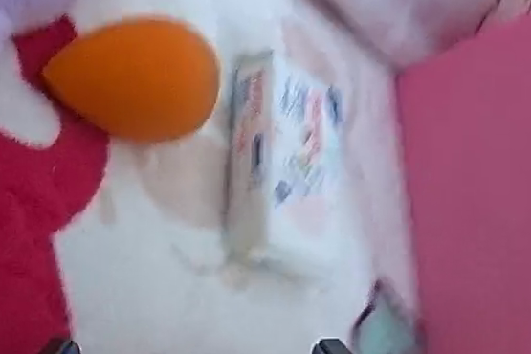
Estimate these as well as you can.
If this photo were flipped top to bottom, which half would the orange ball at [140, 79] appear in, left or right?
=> left
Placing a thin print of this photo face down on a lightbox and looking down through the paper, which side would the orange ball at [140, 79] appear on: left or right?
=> right
